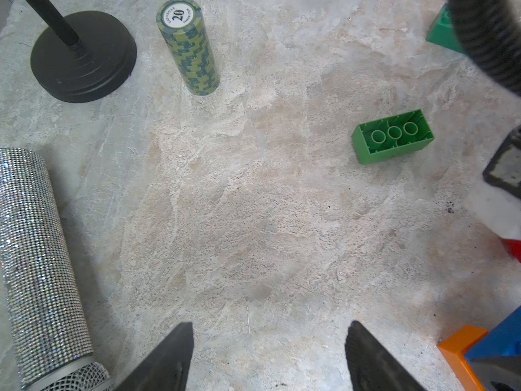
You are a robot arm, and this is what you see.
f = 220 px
1. Would a rightward sideways sweep of the gripper, in the camera's view, be the direction that could clip the small orange brick at (457, 345)?
Yes
2. If you cropped rows off the bottom of the photo one at a time, which of the small orange brick at (457, 345) or the lime-green brick at (387, 137) would disappear first?
The small orange brick
3. If a pan meant to centre the small orange brick at (457, 345) went the right way but far too far, which edge of the view would the small orange brick at (457, 345) drift toward, left or right?
Left
